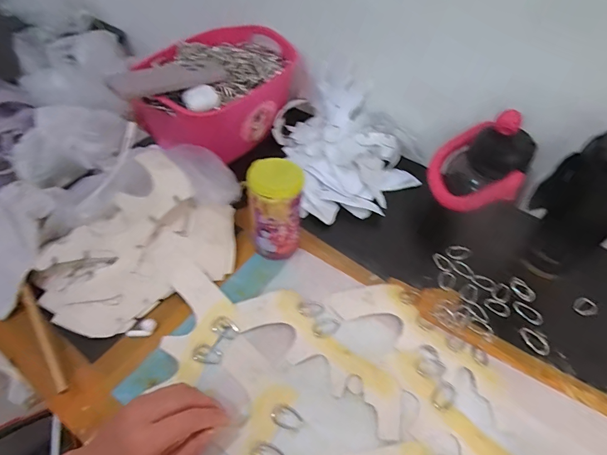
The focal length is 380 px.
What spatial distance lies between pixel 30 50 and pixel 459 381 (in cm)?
100.7

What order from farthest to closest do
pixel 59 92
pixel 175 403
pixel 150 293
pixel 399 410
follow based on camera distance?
1. pixel 59 92
2. pixel 150 293
3. pixel 399 410
4. pixel 175 403

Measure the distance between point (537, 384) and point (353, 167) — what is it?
1.230ft

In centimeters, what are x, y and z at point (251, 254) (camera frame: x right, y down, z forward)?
(-7.2, 3.8, 52.2)

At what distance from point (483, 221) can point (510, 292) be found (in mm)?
124

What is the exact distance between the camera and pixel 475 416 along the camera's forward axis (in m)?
0.39

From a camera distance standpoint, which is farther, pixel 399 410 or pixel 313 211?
pixel 313 211

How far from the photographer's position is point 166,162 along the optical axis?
49.9 cm

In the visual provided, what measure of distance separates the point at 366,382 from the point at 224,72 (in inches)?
19.84

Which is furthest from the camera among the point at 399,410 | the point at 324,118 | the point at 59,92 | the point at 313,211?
the point at 59,92

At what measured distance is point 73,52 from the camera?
2.462 ft

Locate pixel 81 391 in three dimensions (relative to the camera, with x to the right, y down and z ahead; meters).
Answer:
(-0.238, 0.176, 0.402)

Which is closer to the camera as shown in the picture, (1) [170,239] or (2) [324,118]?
(1) [170,239]

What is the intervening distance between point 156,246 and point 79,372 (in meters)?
0.16

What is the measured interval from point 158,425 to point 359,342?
0.23m

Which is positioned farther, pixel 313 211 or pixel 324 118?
pixel 324 118

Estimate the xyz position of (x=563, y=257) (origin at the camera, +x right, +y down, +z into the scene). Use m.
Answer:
(0.330, 0.039, 0.477)

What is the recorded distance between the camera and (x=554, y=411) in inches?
15.76

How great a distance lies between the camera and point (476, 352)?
44.0 centimetres

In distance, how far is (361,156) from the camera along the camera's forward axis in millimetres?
613

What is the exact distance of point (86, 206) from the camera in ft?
1.59

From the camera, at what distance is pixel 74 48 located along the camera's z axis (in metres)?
0.75

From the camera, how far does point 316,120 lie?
2.284 feet
